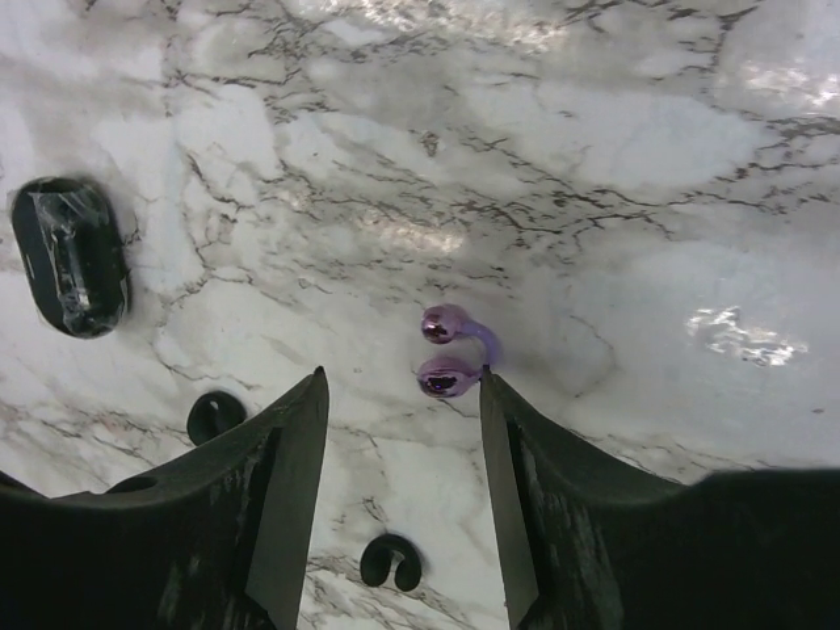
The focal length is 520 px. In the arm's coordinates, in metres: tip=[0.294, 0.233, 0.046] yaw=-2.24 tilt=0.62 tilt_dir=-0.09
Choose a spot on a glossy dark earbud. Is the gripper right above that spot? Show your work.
Glossy dark earbud: at (389, 547)
Going straight down, the gripper lands at: (435, 347)
Gap right in the image ≈ -0.022 m
Gap up in the image ≈ -0.098 m
Image right, in the arm's axes = (cos(yaw), sin(yaw)) = (cos(-2.24), sin(-2.24)) = (-0.620, -0.784)
Image up, in the arm's axes = (-sin(yaw), cos(yaw)) = (0.784, -0.620)
Move = gap right × image right + gap up × image up = -0.022 × (-0.620, -0.784) + (-0.098) × (0.784, -0.620) = (-0.063, 0.078) m
Target = tip + move = (0.294, 0.233) + (-0.063, 0.078) = (0.231, 0.311) m
Distance to move = √((-0.063)² + 0.078²) = 0.100 m
Lined up (within 0.02 m)? 0.100 ≥ 0.02, so no
